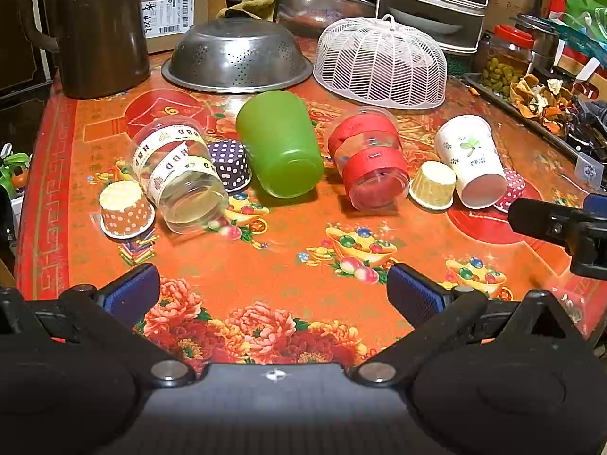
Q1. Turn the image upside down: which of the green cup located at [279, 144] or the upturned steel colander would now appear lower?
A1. the upturned steel colander

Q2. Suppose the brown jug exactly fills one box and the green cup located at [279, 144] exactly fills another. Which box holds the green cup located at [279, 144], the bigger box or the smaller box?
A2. the smaller box

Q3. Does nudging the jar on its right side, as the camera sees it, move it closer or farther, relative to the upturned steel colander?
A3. closer

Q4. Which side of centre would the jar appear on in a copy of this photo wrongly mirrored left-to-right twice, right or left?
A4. right

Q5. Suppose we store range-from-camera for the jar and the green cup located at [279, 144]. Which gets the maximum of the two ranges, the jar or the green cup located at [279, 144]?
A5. the jar

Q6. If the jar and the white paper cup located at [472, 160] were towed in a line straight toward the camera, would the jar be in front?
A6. no

